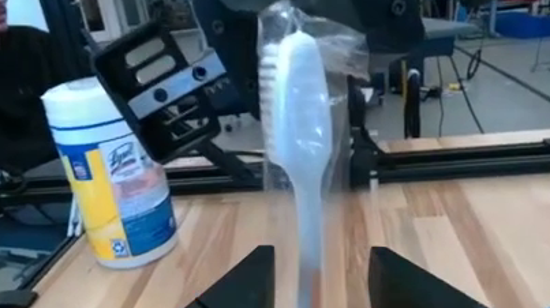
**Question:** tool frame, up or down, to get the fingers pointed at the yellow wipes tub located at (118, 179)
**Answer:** Down.

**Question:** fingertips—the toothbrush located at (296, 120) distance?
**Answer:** 36 mm.

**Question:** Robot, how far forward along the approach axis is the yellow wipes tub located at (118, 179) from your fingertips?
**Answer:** 359 mm.

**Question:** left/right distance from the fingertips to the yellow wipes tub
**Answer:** Left 188 mm.

